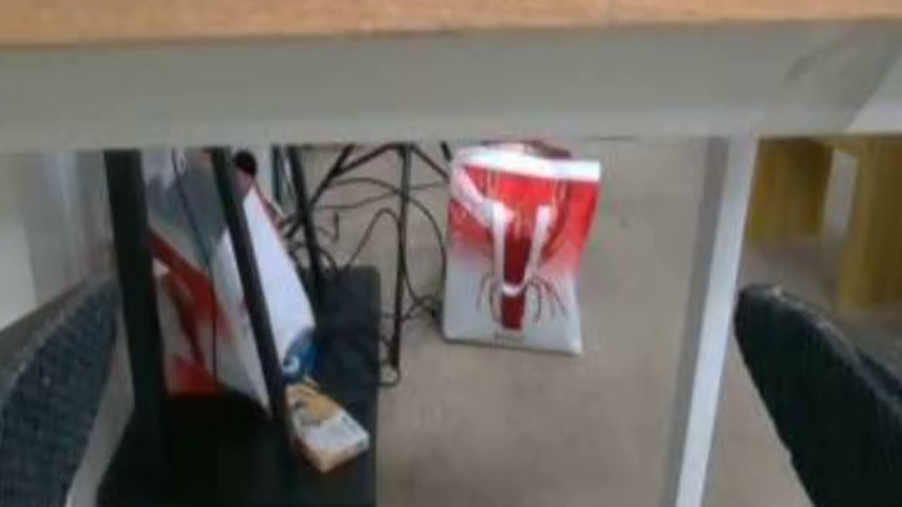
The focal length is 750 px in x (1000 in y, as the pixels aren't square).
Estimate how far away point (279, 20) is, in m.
0.17
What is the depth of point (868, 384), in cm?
9.1
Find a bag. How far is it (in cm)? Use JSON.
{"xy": [525, 200], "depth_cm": 149.3}
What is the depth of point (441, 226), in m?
2.06
